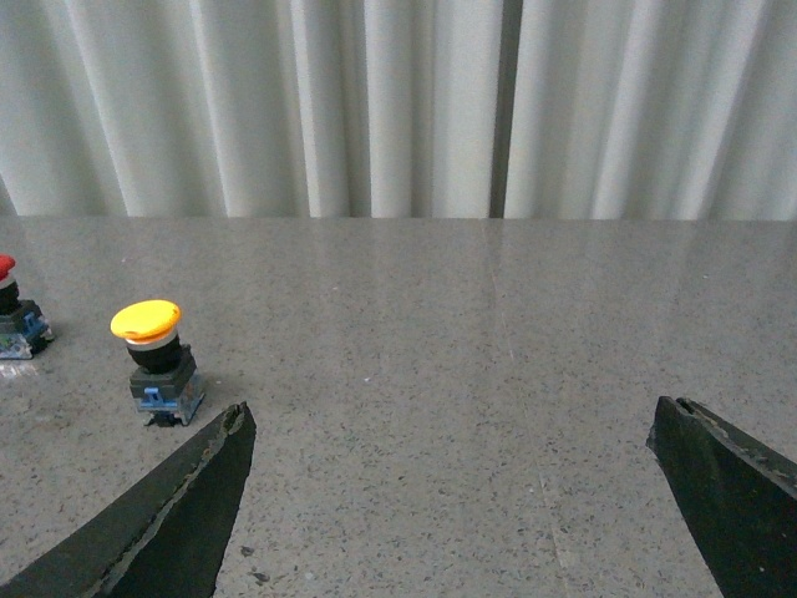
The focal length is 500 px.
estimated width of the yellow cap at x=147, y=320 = 38 mm.
